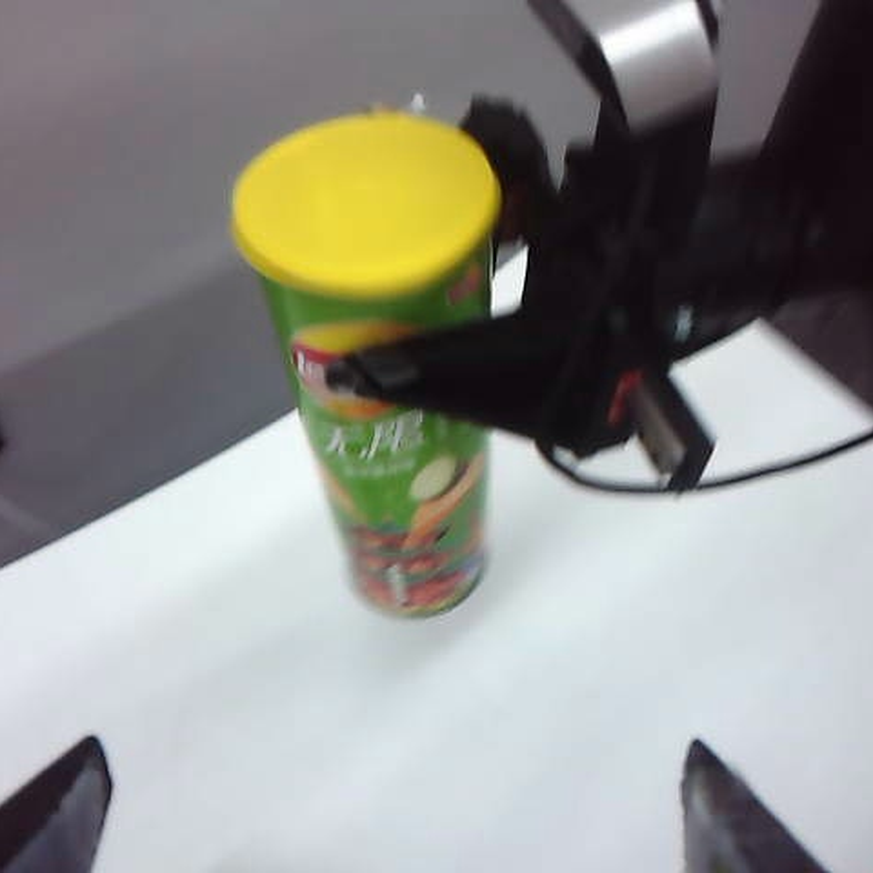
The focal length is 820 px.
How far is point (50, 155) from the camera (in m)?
0.677
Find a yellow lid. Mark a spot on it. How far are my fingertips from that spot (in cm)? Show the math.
Where the fingertips would meet: at (389, 769), depth ≈ 9.5 cm
Yellow lid: at (359, 208), depth ≈ 22.2 cm
Forward = object depth − fingertip depth = 22.2 − 9.5 = 12.7 cm
Right of the fingertips ≈ -2.0 cm
Down from the fingertips ≈ -10.0 cm
Total distance = √(forward² + right² + down²) = √(12.7² + (-2.0)² + (-10.0)²) = 16.3 cm
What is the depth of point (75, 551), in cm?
47.3
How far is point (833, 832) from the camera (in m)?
0.460
